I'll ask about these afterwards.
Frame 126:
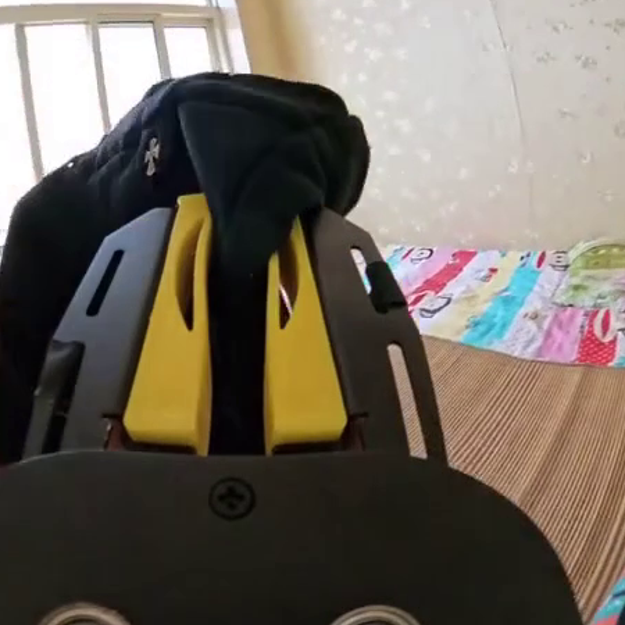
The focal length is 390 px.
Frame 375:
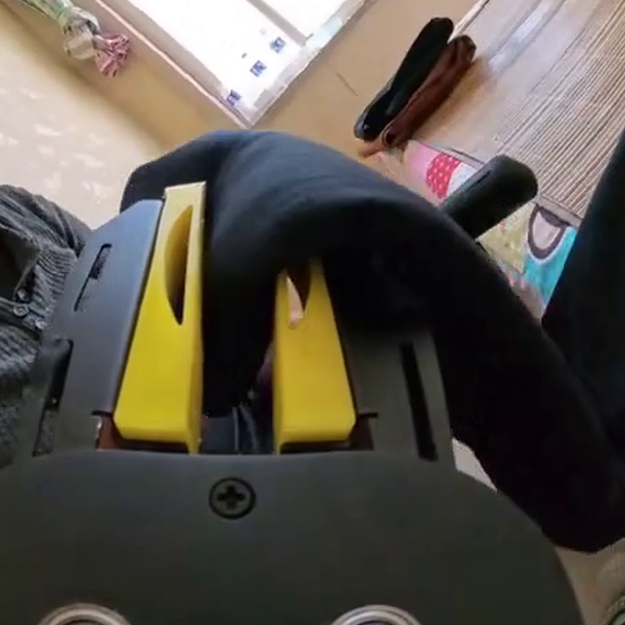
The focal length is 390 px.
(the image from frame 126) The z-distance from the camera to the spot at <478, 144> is 5.2 ft.
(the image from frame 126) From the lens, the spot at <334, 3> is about 5.8 ft away.
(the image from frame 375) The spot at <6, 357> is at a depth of 0.8 ft.
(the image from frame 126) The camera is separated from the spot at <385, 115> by 6.1 ft.
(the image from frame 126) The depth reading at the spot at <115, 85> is 5.8 ft.
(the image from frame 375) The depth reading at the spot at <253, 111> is 5.8 ft.
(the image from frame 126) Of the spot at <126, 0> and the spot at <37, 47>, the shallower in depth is the spot at <37, 47>.
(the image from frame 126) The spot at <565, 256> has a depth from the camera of 4.7 ft.
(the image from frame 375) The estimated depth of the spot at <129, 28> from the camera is 4.7 ft.
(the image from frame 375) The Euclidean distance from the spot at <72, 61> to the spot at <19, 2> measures 1.6 ft.
